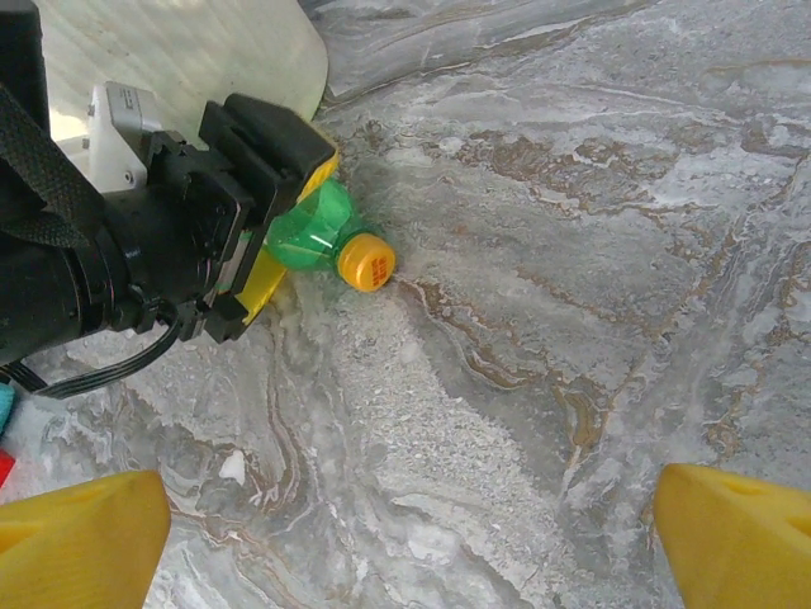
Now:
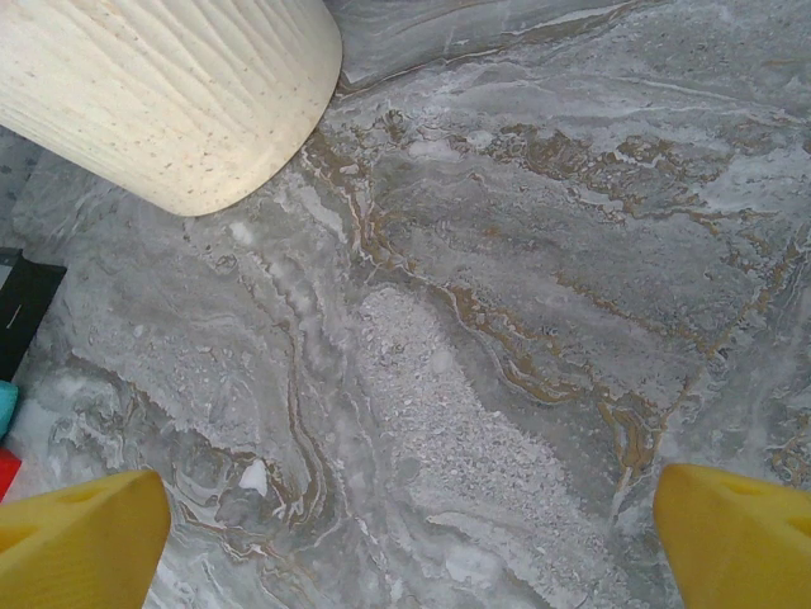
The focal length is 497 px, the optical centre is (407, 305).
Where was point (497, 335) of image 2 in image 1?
[461, 326]
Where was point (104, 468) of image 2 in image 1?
[93, 464]
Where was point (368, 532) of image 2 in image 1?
[337, 515]
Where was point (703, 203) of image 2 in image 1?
[652, 199]
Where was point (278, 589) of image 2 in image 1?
[252, 572]
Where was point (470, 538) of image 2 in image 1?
[432, 518]
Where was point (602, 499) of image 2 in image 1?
[553, 476]
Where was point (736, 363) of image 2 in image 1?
[678, 345]
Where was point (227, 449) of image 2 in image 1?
[209, 441]
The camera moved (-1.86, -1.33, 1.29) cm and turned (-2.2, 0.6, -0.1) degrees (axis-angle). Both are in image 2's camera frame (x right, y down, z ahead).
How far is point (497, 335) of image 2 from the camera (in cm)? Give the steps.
Match in image 1: (461, 326)
Lens distortion: small
With the camera's turn undone = (461, 326) rotated by (2.2, -0.6, 0.1) degrees = (456, 307)
Shift in x = 456 - 497 = -41 px
Pixels from centre = 456 - 407 = 49 px
Depth = (focal length * move right - pixels from centre * move ahead) / shift = (497 * (-1.86) - 49 * 1.29) / (-41) = (-924.42 - 63.21) / (-41) = -987.63 / (-41) = 24.1 cm
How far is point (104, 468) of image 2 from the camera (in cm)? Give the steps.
Match in image 1: (93, 464)
Lens distortion: small
With the camera's turn undone = (93, 464) rotated by (2.2, -0.6, 0.1) degrees = (89, 444)
Shift in y = 444 - 468 = -24 px
Pixels from centre = 444 - 305 = 139 px
Depth = (focal length * move down - pixels from centre * move ahead) / shift = (497 * (-1.33) - 139 * 1.29) / (-24) = (-661.01 - 179.31) / (-24) = -840.32 / (-24) = 35.0 cm
